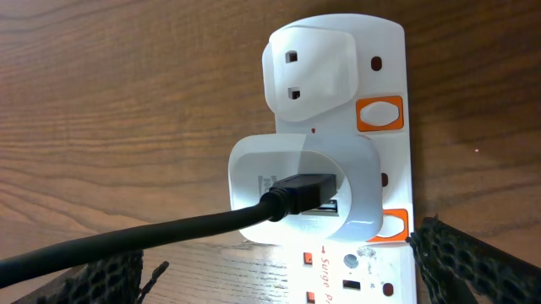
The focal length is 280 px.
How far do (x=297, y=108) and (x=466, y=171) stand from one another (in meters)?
0.093

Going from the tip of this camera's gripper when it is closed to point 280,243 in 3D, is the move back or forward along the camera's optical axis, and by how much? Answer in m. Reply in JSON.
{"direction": "forward", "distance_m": 0.028}

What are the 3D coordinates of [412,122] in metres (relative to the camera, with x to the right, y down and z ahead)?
(0.077, -0.015, 0.147)

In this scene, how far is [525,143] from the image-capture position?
0.129 m

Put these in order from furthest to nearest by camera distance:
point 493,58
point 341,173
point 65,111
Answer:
point 65,111
point 493,58
point 341,173

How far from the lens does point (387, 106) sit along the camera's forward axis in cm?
12.9

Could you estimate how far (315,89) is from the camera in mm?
136

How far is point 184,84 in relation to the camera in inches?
7.97

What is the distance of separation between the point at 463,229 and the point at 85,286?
0.543 ft

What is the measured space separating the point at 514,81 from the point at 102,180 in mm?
297

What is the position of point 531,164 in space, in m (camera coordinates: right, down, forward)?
(0.125, 0.006, 0.129)

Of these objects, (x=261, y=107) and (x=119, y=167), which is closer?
(x=261, y=107)

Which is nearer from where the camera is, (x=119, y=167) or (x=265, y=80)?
(x=265, y=80)

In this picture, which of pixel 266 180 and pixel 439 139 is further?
pixel 439 139

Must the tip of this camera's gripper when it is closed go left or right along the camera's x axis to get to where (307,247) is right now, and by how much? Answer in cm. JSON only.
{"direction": "right", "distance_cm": 2.2}

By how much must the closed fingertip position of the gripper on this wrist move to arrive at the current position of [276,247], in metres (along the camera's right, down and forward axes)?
(0.006, 0.030, 0.089)

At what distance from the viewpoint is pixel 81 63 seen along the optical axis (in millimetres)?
245

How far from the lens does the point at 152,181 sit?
0.223 meters

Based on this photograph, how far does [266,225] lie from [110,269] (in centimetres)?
6.4

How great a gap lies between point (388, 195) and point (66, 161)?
0.945 feet

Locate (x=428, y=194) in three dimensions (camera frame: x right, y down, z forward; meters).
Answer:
(0.086, 0.024, 0.147)

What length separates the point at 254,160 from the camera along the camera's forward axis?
12.0 centimetres

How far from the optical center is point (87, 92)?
24.5cm

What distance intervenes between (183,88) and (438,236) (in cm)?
18.2

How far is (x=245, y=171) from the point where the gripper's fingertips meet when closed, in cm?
3.9

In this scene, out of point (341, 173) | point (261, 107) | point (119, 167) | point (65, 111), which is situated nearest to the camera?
point (341, 173)

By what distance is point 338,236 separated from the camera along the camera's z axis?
110 millimetres
